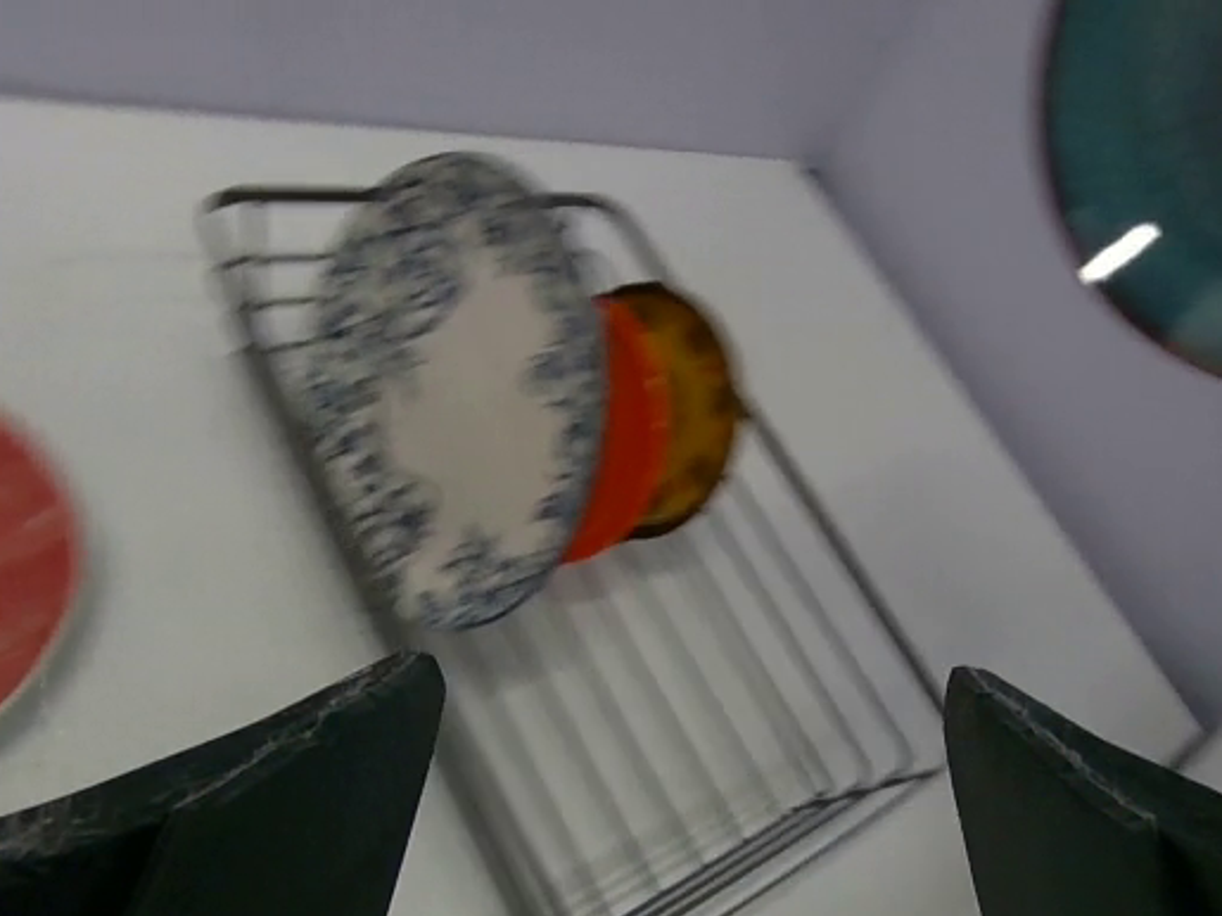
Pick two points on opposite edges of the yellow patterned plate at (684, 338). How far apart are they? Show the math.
Physical size ~ 13.2 cm
Opposite edges: (671, 290), (691, 516)
Size in the image = sqrt((691 - 671)**2 + (516 - 290)**2) = 227 px
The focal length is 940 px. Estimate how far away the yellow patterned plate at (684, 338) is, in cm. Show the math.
Distance = focal length * physical size / size in the image = 940 * 13.2 / 227 = 54.7 cm
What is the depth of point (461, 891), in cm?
43.4
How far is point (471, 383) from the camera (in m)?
0.433
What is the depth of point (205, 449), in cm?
48.0
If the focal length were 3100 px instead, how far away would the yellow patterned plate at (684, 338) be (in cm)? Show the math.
Distance = focal length * physical size / size in the image = 3100 * 13.2 / 227 = 180.3 cm
